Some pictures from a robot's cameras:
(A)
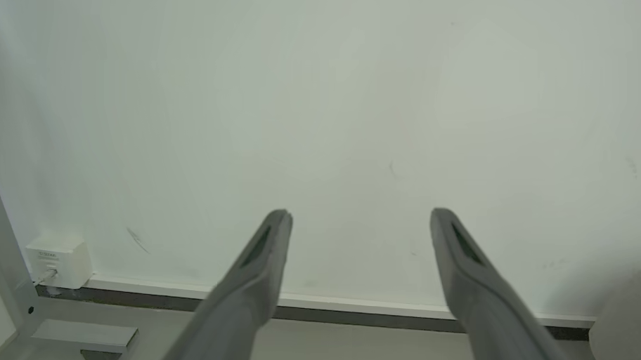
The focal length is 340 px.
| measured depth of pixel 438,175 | 58.5 centimetres. |
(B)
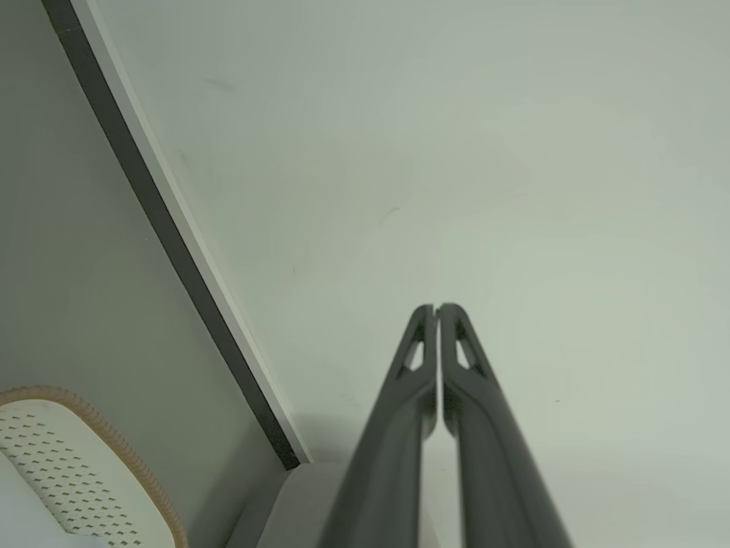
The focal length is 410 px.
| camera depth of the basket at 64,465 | 41.3 centimetres. |
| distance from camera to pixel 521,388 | 69.1 centimetres. |
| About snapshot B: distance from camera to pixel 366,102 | 52.7 centimetres. |
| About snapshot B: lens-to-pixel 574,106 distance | 47.0 centimetres. |
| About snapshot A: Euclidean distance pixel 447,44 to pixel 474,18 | 5.0 centimetres. |
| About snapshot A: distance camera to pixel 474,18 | 48.3 centimetres. |
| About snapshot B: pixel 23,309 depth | 49.4 centimetres. |
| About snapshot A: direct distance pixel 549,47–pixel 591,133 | 17.2 centimetres. |
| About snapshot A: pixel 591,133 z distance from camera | 53.3 centimetres. |
